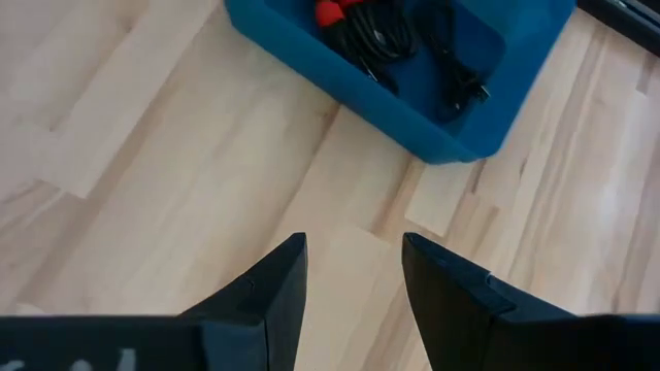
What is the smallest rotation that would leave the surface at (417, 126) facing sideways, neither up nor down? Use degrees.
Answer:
5
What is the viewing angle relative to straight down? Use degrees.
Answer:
14
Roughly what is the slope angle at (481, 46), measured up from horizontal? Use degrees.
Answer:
1
